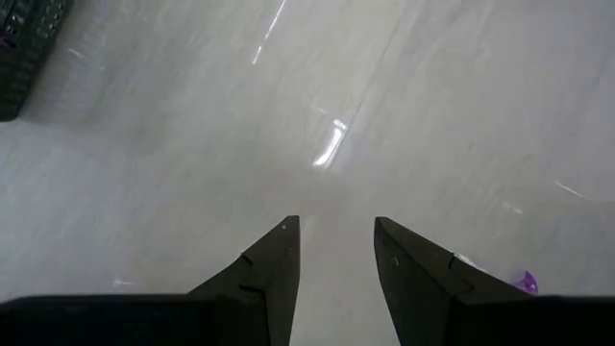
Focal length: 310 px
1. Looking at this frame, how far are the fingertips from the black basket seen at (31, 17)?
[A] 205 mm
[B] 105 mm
A
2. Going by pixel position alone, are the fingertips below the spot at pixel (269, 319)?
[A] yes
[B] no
B
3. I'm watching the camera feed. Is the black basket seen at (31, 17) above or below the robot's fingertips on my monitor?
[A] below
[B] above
B
